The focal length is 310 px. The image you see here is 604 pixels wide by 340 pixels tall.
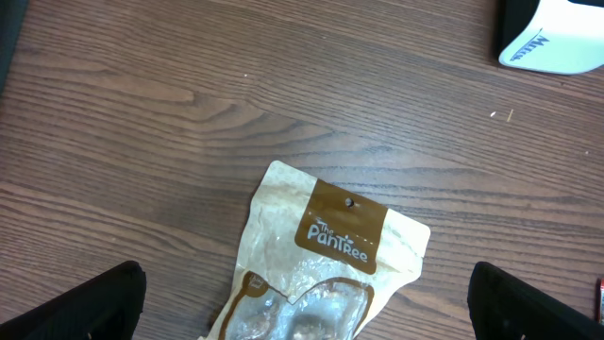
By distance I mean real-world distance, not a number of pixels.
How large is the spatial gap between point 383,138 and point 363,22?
4.52 inches

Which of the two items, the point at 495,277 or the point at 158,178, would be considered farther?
the point at 158,178

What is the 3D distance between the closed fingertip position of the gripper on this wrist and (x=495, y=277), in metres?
0.054

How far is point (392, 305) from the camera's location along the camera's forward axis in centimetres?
27.4

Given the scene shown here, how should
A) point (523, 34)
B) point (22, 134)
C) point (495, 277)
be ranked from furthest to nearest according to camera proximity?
point (22, 134) → point (523, 34) → point (495, 277)

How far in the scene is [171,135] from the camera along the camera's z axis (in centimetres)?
28.0

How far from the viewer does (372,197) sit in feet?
0.924

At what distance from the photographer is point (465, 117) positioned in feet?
0.953

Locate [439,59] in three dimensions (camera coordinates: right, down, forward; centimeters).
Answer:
(13.1, -10.7, 29.4)

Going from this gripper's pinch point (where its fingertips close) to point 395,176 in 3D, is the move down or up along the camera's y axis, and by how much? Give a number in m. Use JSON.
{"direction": "up", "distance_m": 0.029}

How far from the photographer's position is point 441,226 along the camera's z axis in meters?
0.282

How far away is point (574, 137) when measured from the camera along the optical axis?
29.2cm

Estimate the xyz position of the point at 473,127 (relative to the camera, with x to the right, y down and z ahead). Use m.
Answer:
(0.162, -0.041, 0.290)

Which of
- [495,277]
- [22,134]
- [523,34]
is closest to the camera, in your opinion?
[495,277]

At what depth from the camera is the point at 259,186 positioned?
0.279 m

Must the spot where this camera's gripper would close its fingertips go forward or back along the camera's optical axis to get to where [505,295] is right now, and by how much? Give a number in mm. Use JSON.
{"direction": "back", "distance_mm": 21}

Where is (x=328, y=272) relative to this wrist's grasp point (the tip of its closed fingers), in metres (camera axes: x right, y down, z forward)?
(0.022, 0.047, 0.150)

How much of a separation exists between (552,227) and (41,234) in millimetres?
468

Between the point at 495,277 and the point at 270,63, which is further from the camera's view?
the point at 270,63

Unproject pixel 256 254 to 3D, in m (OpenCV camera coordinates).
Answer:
(-0.040, 0.070, 0.259)

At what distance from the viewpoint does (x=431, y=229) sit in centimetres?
28.1

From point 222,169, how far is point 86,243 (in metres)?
0.137

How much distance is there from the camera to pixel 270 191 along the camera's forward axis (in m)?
0.271

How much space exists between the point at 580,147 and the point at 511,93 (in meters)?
0.084

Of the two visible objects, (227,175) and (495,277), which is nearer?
(495,277)

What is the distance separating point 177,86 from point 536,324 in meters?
0.297
